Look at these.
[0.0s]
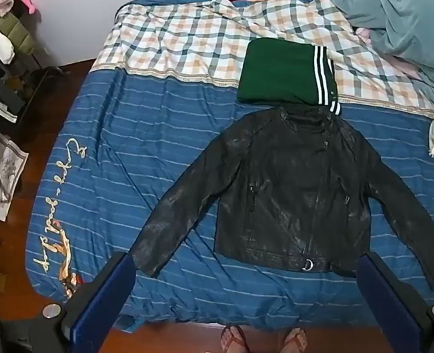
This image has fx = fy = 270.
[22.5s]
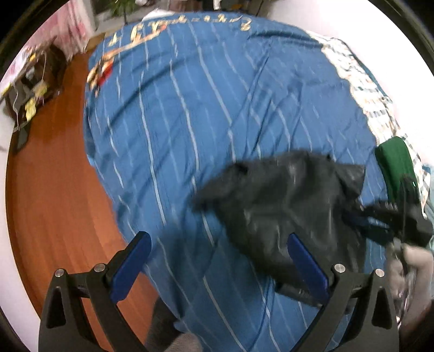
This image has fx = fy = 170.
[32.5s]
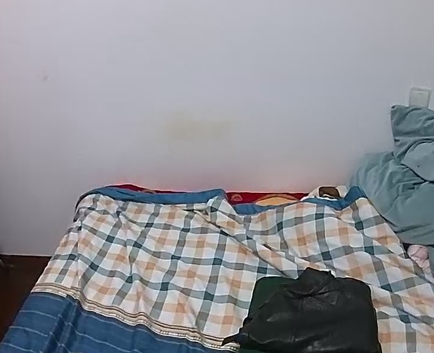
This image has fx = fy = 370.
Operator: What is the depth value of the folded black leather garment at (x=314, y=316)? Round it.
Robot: 30 inches
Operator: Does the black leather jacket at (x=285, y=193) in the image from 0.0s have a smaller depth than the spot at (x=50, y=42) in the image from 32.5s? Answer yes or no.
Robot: Yes
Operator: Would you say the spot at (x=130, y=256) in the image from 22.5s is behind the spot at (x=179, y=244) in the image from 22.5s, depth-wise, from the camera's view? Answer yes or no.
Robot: No
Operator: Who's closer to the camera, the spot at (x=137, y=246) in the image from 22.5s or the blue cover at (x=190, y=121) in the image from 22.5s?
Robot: The spot at (x=137, y=246) in the image from 22.5s
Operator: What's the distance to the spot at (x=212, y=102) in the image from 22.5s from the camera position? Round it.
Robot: 9 inches
